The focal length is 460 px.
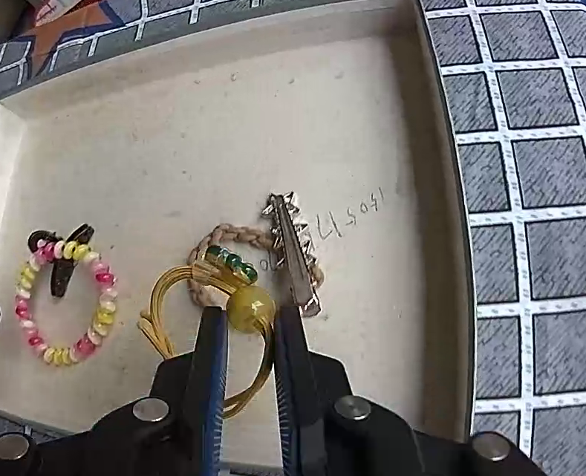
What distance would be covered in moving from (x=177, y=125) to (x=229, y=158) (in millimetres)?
43

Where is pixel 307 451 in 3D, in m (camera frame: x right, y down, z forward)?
(0.003, 0.036, 0.071)

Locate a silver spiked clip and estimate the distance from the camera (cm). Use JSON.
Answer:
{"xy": [295, 254], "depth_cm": 19.2}

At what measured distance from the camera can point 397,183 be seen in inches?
7.88

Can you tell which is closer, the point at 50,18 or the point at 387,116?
the point at 387,116

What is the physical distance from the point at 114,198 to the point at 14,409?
147 millimetres

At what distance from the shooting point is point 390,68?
21.8 centimetres

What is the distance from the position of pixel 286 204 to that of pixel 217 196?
40 millimetres

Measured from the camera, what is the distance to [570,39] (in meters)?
0.194

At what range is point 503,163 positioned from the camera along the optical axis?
192mm

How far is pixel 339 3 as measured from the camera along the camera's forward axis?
0.678ft

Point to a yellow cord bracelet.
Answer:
(163, 295)

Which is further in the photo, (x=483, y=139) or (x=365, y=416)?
(x=483, y=139)

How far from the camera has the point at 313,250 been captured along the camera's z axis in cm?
20.2

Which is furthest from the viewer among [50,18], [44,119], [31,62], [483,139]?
[50,18]

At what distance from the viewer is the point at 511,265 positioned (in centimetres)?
18.0

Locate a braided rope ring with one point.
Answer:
[237,233]

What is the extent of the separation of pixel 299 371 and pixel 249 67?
19.9 centimetres

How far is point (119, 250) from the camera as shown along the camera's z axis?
23.4cm

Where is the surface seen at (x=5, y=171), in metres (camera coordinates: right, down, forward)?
(-0.207, -0.046, 0.281)
